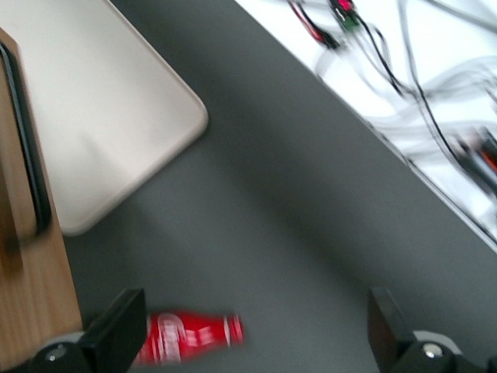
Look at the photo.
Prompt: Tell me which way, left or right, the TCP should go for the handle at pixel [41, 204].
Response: left

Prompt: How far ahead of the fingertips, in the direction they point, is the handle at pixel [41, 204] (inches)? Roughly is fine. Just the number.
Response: 5

